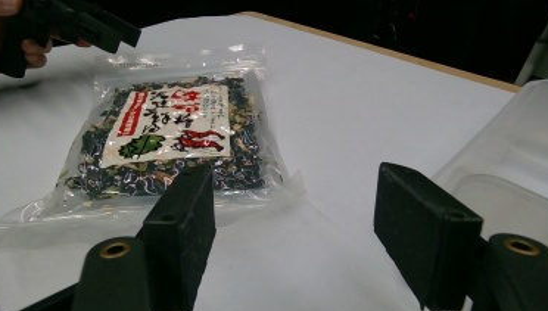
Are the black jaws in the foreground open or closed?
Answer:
Open
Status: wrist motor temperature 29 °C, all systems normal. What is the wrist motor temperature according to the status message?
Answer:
29 °C
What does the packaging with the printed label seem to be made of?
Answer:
It seems to be made of clear plastic.
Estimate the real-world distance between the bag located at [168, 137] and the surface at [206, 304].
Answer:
approx. 14.2cm
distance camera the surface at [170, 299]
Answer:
approx. 7.1cm
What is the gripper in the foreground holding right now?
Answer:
Nothing
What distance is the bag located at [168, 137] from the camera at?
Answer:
approx. 26.3cm
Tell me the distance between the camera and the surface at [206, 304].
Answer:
approx. 17.1cm
